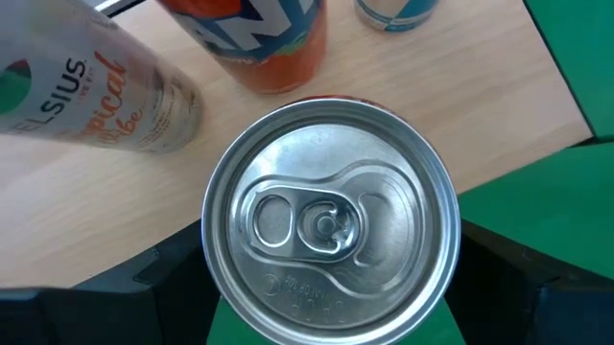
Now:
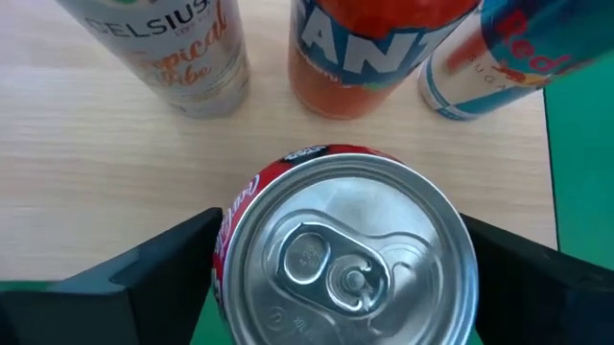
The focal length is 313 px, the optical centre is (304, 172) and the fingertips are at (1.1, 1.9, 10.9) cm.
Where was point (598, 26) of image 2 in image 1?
out of view
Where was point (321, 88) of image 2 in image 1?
[250, 73]
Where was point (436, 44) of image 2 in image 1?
out of view
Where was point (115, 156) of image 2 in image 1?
[126, 216]
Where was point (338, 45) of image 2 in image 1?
[219, 34]
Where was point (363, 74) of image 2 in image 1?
[264, 45]
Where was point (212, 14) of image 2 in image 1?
[100, 68]
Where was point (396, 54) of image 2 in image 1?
[273, 12]
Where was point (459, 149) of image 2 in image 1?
[426, 57]
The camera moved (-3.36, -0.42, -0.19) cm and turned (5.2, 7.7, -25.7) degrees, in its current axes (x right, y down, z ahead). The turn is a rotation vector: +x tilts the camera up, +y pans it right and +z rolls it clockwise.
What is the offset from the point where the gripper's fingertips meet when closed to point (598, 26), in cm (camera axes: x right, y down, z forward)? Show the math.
Same point in image 1: out of view, so can't triangulate
Depth by eye ≈ 10.3 cm
Right of the camera ≈ 9.8 cm
Down from the camera ≈ -4.9 cm
Offset = (right, down, depth) - fingertips = (9.8, -4.9, 10.3) - (1.1, 1.9, 10.9) = (8.7, -6.8, -0.6) cm
Is that point where the fingertips would close? no
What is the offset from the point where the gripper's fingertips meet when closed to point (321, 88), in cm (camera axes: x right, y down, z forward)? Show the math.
Same point in image 1: (250, 73)
Lens distortion: small
Without the rotation = (250, 73) rotated by (-5.2, -7.7, 25.7) degrees = (251, 78)
Disparity in x = 251 - 321 = -70 px
Pixels from centre = 251 - 304 = -53 px
Depth = (focal length · move right - pixels from centre · move ahead) / disparity = (313 · (-3.36) - (-53) · (-0.19)) / (-70) = (-1051.68 - 10.07) / (-70) = -1061.75 / (-70) = 15.2 cm
Right of the camera = (x - centre x) · depth / focal length = (321 - 304) · 15.2 / 313 = 0.8 cm
Down from the camera = (y - centre y) · depth / focal length = (88 - 172) · 15.2 / 313 = -4.1 cm
Offset = (right, down, depth) - fingertips = (0.8, -4.1, 15.2) - (1.1, 1.9, 10.9) = (-0.3, -6.0, 4.3) cm
Is that point where the fingertips would close? no
